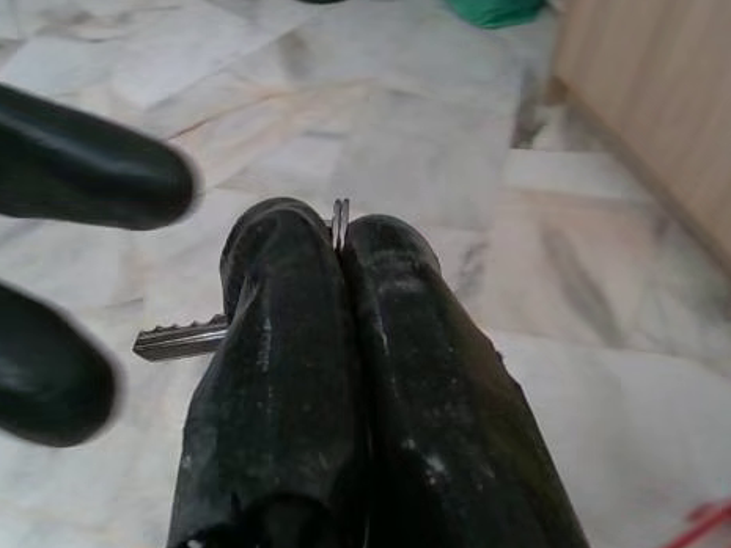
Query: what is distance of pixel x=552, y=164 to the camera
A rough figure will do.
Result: 113 cm.
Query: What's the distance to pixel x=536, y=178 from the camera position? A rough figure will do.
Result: 111 cm.
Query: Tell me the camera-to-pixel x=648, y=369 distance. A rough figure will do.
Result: 90 cm.
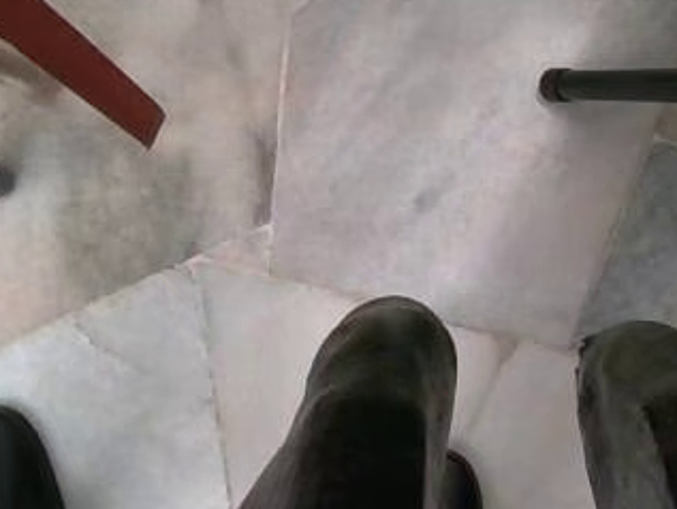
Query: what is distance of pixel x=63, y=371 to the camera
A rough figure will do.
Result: 67 cm.
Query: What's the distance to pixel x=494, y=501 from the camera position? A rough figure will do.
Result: 62 cm.
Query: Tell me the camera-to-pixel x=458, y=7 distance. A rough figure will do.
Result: 64 cm.
